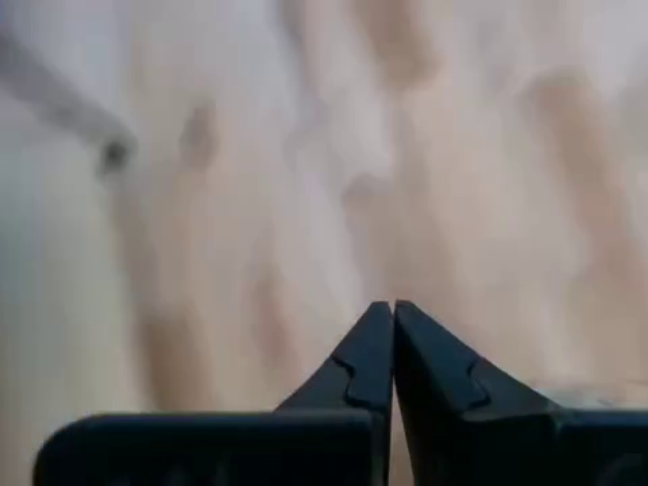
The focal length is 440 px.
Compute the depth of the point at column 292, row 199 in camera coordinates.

Approx. 10.3in.

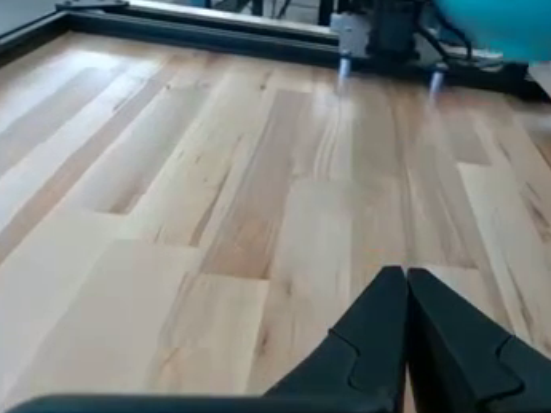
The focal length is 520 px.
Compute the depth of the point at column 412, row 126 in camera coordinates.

Approx. 18.5in.

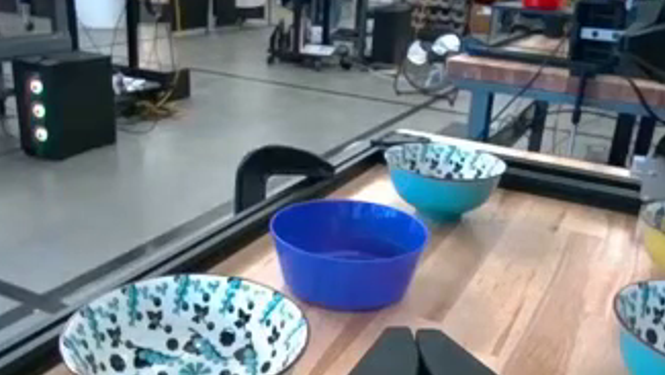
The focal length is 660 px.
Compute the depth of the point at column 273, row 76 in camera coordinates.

Approx. 213.8in.

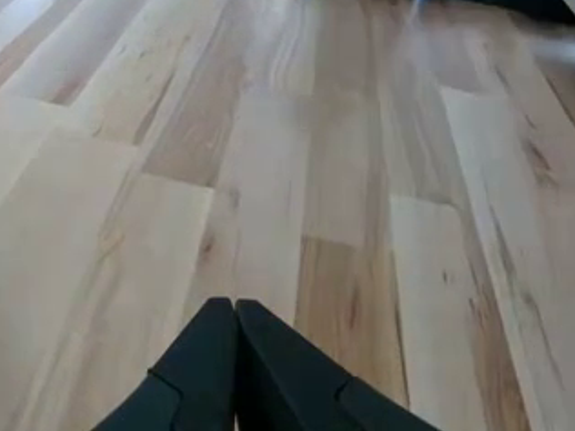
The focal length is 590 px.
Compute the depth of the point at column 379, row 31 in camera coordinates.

Approx. 19.4in.

